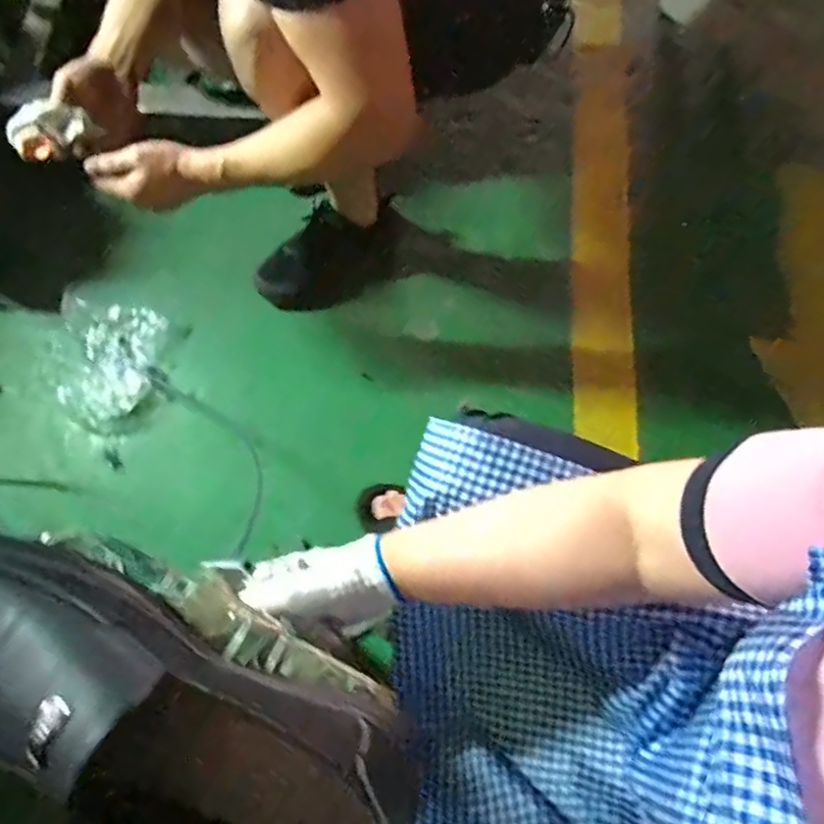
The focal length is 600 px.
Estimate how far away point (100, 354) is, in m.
1.000
